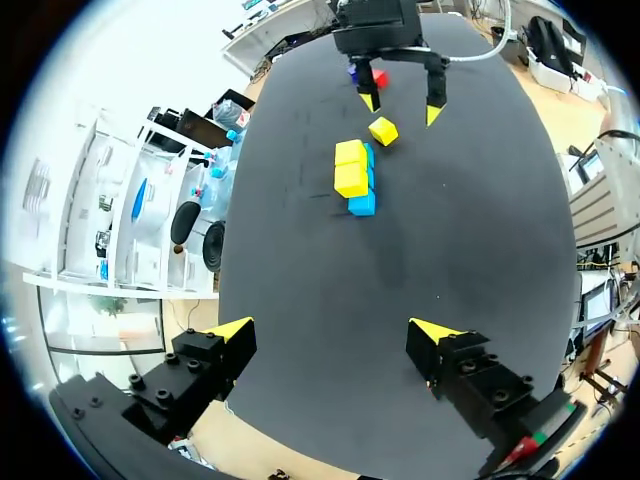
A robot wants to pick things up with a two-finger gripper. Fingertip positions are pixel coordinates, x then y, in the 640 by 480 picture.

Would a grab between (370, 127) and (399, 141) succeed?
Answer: Yes

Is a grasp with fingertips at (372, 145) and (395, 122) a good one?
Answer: Yes

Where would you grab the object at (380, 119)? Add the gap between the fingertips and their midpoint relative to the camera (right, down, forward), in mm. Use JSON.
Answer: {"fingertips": [[373, 144], [396, 124]], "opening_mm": 54, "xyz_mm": [89, -177, 298]}

